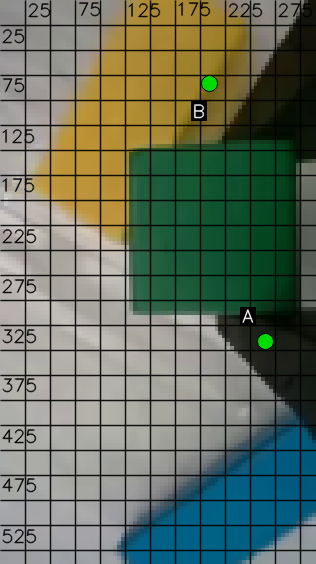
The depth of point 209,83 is 12 centimeters.
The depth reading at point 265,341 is 8 centimeters.
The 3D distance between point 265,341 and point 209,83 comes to 7 centimeters.
